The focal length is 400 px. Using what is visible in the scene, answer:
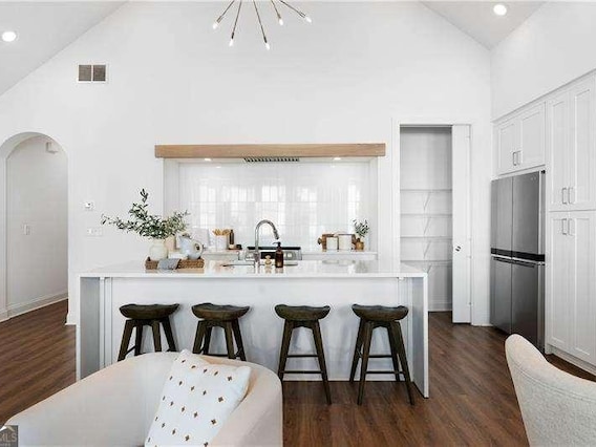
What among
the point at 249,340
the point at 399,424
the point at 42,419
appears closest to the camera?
the point at 42,419

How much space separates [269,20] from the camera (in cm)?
496

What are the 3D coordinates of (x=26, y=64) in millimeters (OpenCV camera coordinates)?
(-3311, -1940, 4746)

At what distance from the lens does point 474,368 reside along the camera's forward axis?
339cm

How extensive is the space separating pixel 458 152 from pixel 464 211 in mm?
728

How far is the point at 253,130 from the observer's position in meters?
4.92

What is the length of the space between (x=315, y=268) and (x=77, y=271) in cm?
347

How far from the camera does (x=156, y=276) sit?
2793 millimetres

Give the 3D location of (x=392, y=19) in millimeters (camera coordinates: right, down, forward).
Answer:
(1169, -2517, 4905)

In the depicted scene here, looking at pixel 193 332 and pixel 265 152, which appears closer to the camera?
pixel 193 332

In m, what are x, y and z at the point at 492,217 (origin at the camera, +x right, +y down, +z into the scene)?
(2.31, -0.07, 4.76)

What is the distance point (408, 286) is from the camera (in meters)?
3.09

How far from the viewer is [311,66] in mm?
4923

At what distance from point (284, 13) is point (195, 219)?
2889mm

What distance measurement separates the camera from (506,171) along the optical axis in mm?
4559

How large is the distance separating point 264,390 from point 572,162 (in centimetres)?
349

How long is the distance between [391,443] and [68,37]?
547cm

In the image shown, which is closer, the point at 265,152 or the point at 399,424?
the point at 399,424

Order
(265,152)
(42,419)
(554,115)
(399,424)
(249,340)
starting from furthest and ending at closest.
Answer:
(265,152)
(554,115)
(249,340)
(399,424)
(42,419)

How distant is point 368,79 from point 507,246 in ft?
8.32

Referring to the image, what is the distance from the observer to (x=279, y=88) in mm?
4914

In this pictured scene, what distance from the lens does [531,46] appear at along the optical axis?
4.09 metres

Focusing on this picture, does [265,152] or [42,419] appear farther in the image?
[265,152]
